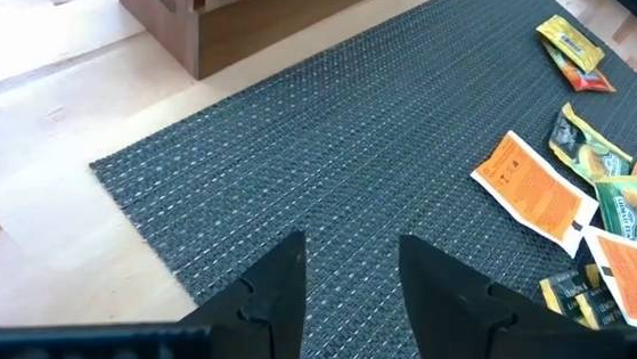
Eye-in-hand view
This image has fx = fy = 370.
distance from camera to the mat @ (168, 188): 0.19m.
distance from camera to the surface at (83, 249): 0.17m.
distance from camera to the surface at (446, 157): 0.25m.
